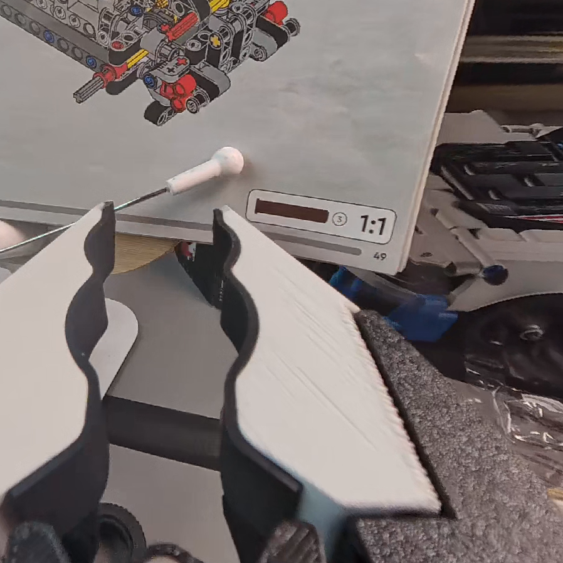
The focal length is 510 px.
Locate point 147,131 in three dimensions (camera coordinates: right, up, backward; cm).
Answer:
(-4.4, 4.9, -15.5)

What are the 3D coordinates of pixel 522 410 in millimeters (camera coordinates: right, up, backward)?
(132, -74, -338)

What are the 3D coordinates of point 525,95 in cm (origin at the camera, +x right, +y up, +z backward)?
(9.8, 8.1, -24.2)

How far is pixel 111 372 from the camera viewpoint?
314 millimetres

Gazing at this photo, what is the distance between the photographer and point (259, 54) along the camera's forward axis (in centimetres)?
15.1

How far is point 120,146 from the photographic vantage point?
155mm

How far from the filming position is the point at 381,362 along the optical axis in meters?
0.091

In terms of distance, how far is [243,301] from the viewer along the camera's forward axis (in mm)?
100

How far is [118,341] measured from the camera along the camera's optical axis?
333 mm

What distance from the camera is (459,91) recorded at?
24.5cm

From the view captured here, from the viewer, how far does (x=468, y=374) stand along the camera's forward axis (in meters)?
0.354

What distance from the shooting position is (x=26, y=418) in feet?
0.223
